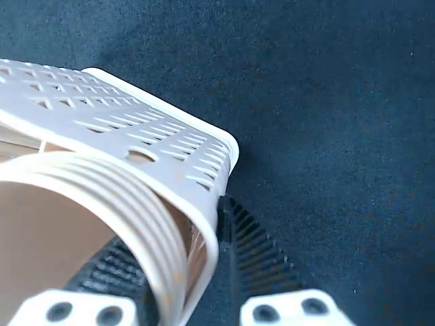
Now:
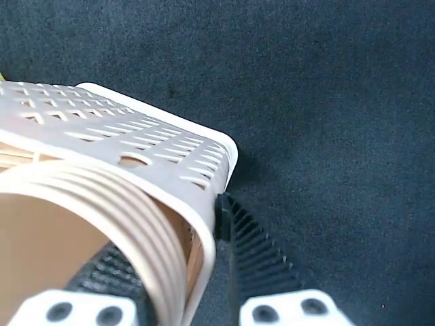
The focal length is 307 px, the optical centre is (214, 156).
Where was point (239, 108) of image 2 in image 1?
[240, 104]
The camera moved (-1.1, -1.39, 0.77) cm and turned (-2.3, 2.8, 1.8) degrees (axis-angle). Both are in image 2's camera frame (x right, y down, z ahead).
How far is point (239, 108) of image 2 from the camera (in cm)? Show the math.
Same point in image 1: (240, 104)
Lens distortion: small
Without the rotation = (240, 104) rotated by (2.3, -2.8, -1.8) degrees = (223, 91)
Parallax in y = 91 − 108 = -17 px
Pixels from centre = 91 − 156 = -65 px
Depth = (focal length × move down − pixels from centre × move ahead) ÷ parallax = (307 × (-1.39) − (-65) × 0.77) ÷ (-17) = (-426.73 − (-50.05)) ÷ (-17) = -376.68 ÷ (-17) = 22.2 cm
